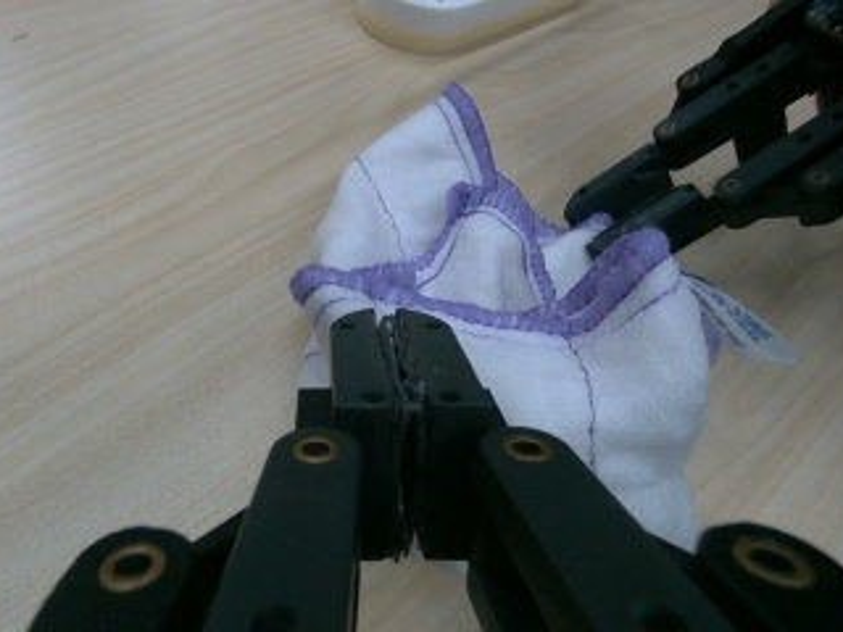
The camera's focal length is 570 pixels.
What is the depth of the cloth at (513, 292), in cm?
16.7
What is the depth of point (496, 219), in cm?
19.5
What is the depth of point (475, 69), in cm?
30.2
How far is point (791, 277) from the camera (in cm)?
24.5
